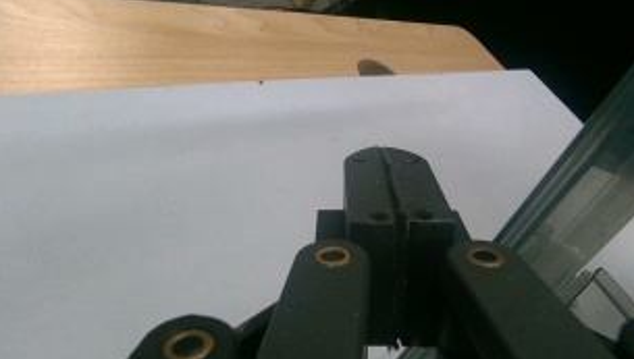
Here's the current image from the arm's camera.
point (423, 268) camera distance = 82 mm
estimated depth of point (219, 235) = 194 mm
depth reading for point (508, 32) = 1060 mm
